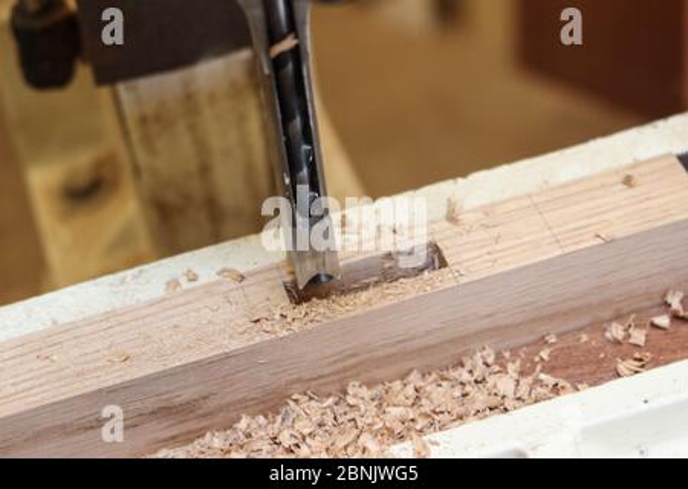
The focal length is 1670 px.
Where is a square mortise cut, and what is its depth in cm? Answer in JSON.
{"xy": [373, 272], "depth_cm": 54.3}
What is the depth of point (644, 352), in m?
0.54
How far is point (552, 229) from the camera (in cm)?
54.2
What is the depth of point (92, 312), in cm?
53.6
